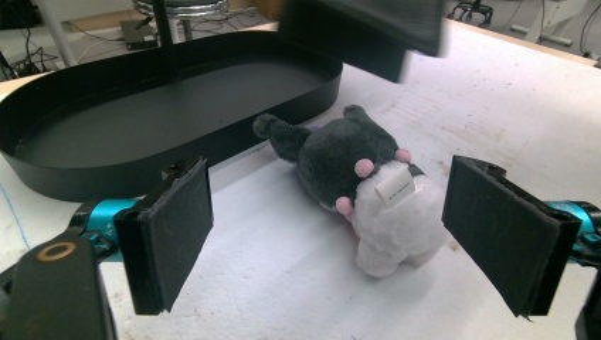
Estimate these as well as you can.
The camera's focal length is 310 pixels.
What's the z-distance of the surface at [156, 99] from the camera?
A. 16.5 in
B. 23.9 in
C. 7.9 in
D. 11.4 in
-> D
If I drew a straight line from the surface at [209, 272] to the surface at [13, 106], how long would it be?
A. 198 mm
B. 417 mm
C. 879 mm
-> A
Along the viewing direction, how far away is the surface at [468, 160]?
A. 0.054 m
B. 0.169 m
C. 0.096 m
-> C
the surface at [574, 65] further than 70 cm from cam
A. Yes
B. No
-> B
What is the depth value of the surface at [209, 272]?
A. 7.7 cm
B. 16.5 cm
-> B
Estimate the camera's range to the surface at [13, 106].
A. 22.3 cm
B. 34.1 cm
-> A
